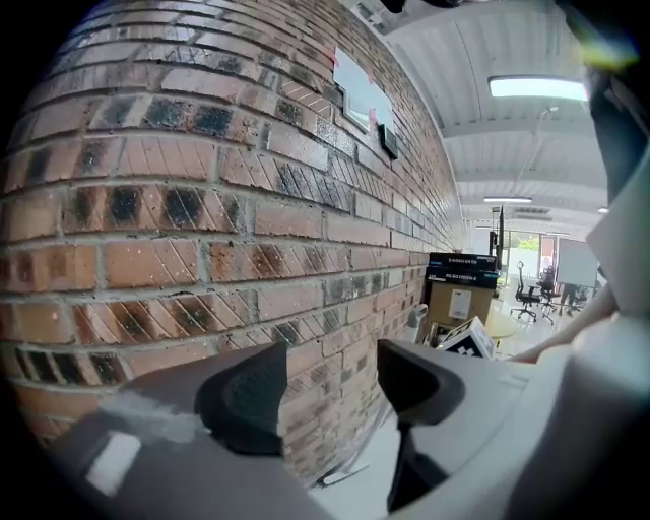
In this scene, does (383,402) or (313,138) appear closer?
(313,138)

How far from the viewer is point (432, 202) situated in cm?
78.3

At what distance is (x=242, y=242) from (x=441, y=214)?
1351mm

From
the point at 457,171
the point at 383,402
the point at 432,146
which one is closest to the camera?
the point at 383,402

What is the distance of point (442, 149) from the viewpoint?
120.8 centimetres

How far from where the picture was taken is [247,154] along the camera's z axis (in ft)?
0.523

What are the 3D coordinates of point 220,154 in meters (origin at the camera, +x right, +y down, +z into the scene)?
(-0.130, -0.134, 0.139)

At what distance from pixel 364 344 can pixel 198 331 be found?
382 mm

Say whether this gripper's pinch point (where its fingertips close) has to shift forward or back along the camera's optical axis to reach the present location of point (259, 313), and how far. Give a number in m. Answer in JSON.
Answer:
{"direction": "forward", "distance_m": 0.088}

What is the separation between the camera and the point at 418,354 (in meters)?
0.061

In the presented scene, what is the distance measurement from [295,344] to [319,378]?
0.124 meters

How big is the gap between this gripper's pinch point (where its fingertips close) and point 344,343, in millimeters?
260

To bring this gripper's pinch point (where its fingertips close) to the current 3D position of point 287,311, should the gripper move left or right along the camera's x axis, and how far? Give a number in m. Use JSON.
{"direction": "left", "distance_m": 0.072}

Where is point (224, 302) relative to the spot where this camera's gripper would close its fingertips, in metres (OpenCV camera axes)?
(-0.136, -0.009, 0.056)

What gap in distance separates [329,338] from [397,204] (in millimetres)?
431

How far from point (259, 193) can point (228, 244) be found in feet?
0.252

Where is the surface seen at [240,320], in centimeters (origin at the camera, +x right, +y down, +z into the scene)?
(-11.7, 7.2, 18.0)

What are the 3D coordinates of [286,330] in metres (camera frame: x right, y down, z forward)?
(-0.067, 0.103, 0.230)

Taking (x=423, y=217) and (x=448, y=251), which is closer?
(x=423, y=217)

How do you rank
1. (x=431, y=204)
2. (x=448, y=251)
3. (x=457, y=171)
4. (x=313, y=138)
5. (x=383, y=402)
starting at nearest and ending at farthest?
(x=313, y=138) < (x=383, y=402) < (x=431, y=204) < (x=448, y=251) < (x=457, y=171)

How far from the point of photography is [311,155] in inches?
8.78

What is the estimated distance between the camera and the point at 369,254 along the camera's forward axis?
36.0 centimetres

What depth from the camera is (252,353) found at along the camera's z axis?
0.067 metres

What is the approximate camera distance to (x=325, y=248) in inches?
10.52

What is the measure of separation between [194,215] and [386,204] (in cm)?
42.1

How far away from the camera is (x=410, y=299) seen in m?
0.623

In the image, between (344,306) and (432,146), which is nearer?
(344,306)
